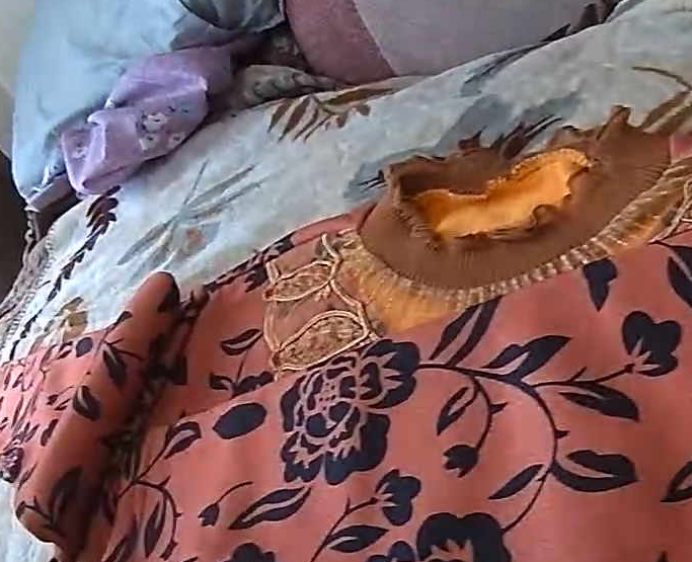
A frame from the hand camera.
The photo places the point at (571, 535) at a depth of sixteen centimetres.
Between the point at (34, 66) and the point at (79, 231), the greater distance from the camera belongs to the point at (34, 66).
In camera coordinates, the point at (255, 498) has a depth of twenty-five centimetres.
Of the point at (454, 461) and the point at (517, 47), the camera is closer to the point at (454, 461).
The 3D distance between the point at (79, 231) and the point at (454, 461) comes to sixty-three centimetres.
